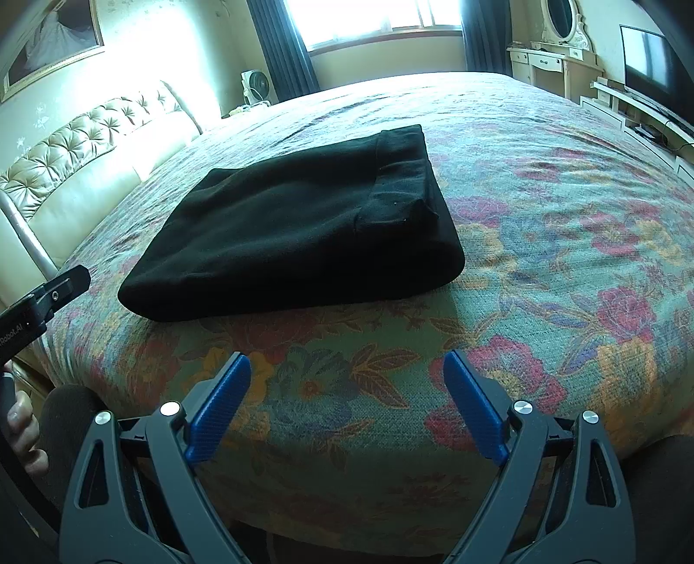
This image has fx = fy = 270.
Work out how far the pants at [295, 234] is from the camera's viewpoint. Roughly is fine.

I'd say 17 cm.

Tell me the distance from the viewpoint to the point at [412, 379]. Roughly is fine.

I'd say 14 cm.

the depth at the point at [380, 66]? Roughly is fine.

Looks like 243 cm.

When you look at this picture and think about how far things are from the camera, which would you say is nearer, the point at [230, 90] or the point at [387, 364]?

Going with the point at [387, 364].

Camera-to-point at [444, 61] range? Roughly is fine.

I'd estimate 223 cm.

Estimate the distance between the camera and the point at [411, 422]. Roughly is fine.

12 cm, roughly.

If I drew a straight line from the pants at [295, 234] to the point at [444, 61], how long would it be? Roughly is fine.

Somewhere around 353 cm.

